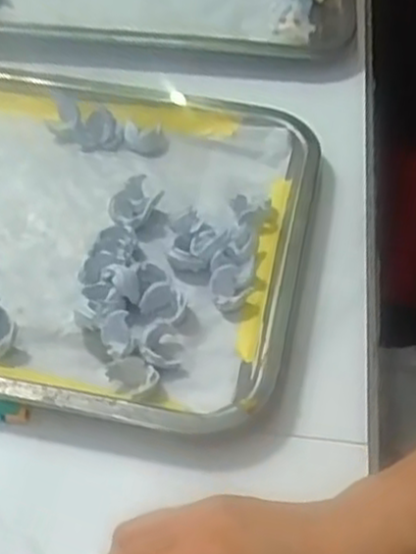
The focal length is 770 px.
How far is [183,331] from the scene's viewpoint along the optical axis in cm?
43.3

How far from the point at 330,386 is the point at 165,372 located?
89mm

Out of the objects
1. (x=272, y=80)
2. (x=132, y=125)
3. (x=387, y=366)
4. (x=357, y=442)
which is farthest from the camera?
(x=387, y=366)

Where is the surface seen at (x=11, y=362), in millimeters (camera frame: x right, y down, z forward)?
(-107, 47, 414)

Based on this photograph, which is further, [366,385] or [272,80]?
[272,80]

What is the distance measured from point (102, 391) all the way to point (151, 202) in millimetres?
143

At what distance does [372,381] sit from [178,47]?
0.296 m

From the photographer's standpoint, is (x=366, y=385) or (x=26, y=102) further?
(x=26, y=102)

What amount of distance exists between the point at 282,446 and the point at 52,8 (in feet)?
1.413

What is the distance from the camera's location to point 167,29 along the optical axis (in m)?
0.600

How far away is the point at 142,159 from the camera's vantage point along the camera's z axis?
0.535 metres

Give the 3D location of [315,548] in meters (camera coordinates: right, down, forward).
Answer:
(0.042, 0.105, 0.286)

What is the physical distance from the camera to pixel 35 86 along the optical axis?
1.849 ft

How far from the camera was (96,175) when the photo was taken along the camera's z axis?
20.71 inches

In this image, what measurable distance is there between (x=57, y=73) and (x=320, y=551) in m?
0.422

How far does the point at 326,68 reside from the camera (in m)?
0.603

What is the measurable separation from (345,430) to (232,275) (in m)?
0.115

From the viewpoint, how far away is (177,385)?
0.405 m

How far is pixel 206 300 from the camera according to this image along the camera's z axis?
17.63 inches

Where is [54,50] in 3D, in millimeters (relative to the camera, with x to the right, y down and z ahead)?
(-113, -162, 598)

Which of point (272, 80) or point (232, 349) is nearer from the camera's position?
point (232, 349)

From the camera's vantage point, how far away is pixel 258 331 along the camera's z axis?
43.0 cm

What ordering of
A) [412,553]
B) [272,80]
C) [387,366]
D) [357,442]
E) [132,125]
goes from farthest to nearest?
[387,366] → [272,80] → [132,125] → [357,442] → [412,553]
